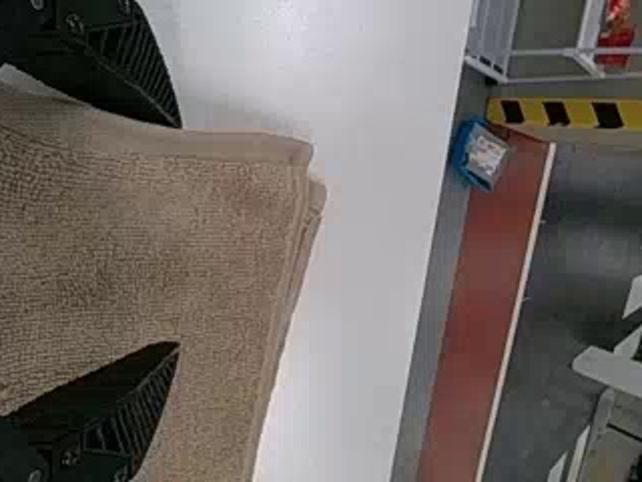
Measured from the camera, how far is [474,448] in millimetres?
2789

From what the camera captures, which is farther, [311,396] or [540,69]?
[540,69]

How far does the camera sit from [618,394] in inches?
216.37

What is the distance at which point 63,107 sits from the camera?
0.165 meters

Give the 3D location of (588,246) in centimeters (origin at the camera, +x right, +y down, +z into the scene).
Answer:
(229.9, 4.4, 357.0)

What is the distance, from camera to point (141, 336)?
0.664ft

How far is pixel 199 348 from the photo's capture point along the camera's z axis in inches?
8.82

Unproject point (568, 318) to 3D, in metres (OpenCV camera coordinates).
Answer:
(2.143, 0.670, 3.611)

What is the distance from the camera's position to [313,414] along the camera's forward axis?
308 millimetres

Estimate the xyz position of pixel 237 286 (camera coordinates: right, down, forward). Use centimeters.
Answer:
(-4.3, 2.3, 22.8)

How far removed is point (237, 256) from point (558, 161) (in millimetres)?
2998

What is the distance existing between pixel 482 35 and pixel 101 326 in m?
1.779

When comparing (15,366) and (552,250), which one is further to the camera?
(552,250)

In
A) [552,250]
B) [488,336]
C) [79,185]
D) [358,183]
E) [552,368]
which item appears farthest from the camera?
[552,368]

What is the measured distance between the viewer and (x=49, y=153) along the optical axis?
0.163m

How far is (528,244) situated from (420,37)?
263.1 cm

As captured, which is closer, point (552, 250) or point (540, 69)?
point (540, 69)

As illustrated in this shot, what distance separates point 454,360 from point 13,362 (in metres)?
2.401

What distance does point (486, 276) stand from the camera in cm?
235.2

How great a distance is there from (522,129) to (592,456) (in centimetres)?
553.9

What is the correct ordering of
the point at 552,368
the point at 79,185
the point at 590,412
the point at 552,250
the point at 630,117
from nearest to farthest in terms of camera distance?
the point at 79,185
the point at 630,117
the point at 552,250
the point at 552,368
the point at 590,412

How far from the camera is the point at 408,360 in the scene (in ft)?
1.225

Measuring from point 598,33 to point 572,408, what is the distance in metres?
4.300
